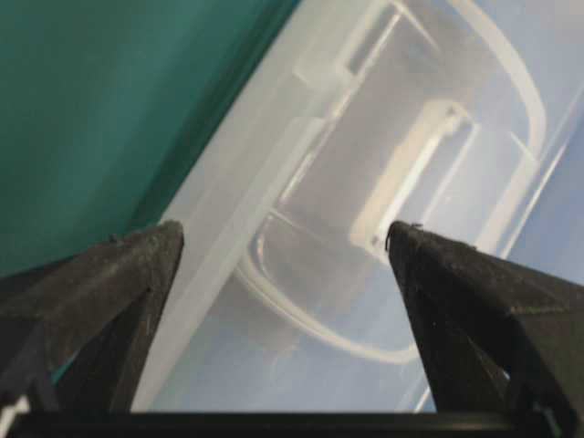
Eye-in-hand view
Point (485, 363) is at a depth of 12.7 centimetres.
Comparing how far point (144, 237) and point (482, 408) are from the camera, the nearer is point (482, 408).
Relative to the camera, point (107, 255) sits at a depth of 12.9 centimetres.
The camera sees point (483, 348) at a depth of 10.4 centimetres.
Comparing how far point (456, 365) and point (528, 330) are from the camera, the farther is point (456, 365).
The straight-line distance between point (483, 348) and point (456, 365) is 2.6 centimetres.
